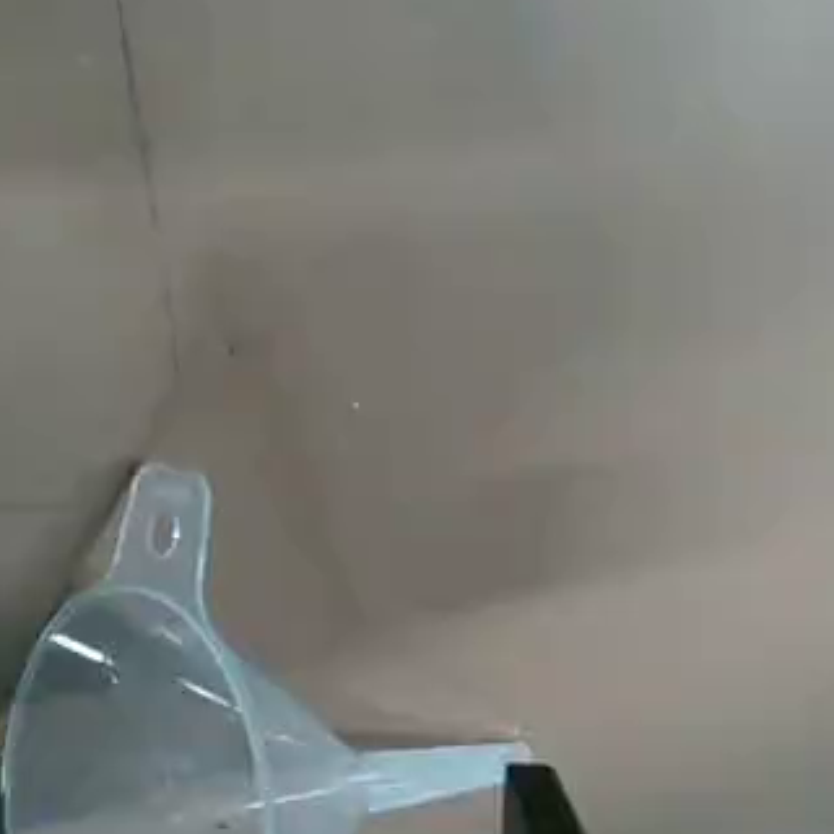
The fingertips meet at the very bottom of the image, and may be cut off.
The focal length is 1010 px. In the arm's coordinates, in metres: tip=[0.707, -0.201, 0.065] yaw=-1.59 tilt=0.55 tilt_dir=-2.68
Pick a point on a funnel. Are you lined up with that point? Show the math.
Funnel: at (154, 832)
Spot straight below the gripper: (193, 556)
Offset right in the image ≈ -0.016 m
Offset up in the image ≈ -0.050 m
Image right, in the arm's axes = (cos(yaw), sin(yaw)) = (cos(-1.59), sin(-1.59)) = (-0.019, -1.000)
Image up, in the arm's axes = (-sin(yaw), cos(yaw)) = (1.000, -0.019)
Move = offset right * image right + offset up * image up = -0.016 * (-0.019, -1.000) + (-0.050) * (1.000, -0.019) = (-0.050, 0.017) m
Target = tip + move = (0.707, -0.201) + (-0.050, 0.017) = (0.657, -0.184) m
Distance to move = sqrt((-0.050)^2 + 0.017^2) = 0.053 m
Lined up (within 0.02 m)? 0.053 >= 0.02, so no
